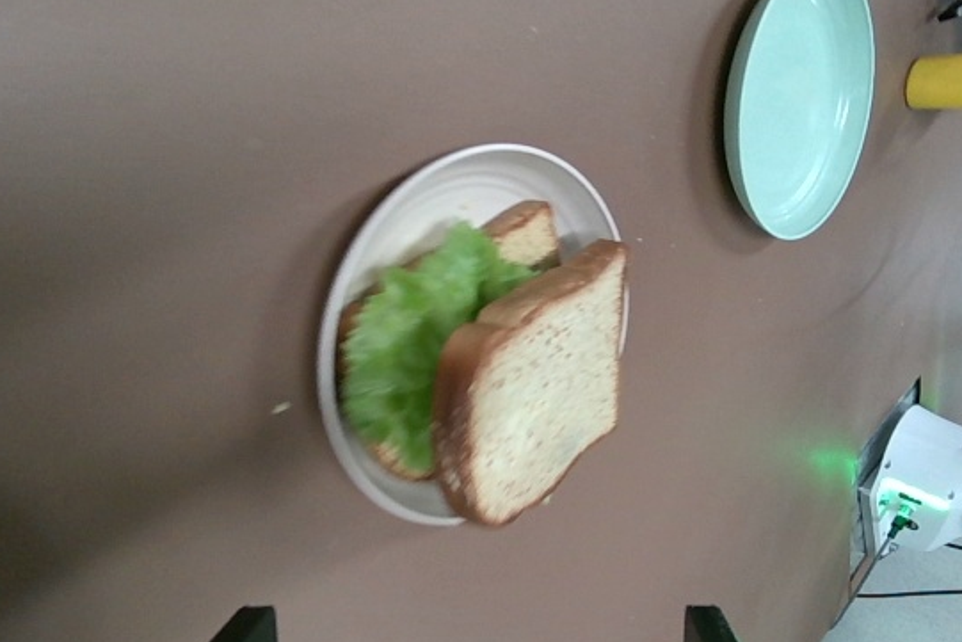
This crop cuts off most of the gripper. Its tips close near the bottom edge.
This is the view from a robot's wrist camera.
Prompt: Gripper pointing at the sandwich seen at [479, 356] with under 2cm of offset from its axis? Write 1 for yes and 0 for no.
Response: 0

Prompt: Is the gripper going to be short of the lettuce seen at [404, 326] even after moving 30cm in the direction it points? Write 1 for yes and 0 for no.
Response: 0

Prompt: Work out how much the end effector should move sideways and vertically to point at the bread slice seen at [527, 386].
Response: Right: 1.0cm / up: 3.6cm

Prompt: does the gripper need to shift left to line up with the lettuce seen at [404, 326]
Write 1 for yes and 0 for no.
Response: 1

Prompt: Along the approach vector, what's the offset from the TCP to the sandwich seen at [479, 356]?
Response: Approx. 13.1cm

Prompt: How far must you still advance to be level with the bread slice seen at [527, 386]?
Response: Approx. 15.9cm

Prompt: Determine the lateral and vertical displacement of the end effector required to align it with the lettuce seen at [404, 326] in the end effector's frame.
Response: Left: 4.5cm / up: 6.4cm

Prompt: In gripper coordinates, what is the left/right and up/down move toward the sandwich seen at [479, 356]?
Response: Left: 1.0cm / up: 5.2cm

